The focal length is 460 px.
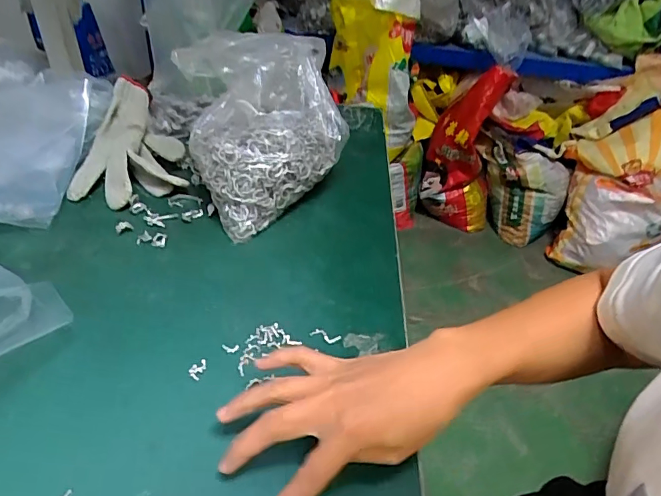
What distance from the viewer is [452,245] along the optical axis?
1674 mm

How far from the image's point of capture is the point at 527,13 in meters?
1.599

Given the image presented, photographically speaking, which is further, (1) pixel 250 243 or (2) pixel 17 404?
(1) pixel 250 243

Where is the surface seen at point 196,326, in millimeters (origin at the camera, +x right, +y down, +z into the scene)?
(-112, 65, 383)

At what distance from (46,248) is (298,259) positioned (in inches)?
9.39

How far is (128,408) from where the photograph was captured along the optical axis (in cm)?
32.9

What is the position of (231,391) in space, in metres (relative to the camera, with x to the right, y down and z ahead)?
(-0.073, 0.105, 0.337)

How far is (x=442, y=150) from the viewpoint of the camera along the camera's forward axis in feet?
5.236

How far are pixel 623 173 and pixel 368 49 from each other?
0.905 m

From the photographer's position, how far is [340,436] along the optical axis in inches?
10.35

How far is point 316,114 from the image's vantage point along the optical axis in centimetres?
48.4

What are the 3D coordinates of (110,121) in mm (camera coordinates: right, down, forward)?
(-256, -148, 534)

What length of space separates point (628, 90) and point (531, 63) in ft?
1.163

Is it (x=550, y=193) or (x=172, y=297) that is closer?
(x=172, y=297)

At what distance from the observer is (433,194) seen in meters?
1.712

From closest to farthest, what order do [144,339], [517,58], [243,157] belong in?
[144,339], [243,157], [517,58]

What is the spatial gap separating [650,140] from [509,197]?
452 millimetres

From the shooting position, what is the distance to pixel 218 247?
17.92 inches

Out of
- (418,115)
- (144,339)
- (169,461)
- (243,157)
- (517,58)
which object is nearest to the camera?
(169,461)

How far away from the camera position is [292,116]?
49.2 centimetres

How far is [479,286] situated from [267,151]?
4.032ft

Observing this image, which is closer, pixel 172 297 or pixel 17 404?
pixel 17 404

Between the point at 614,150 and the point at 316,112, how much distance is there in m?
1.358
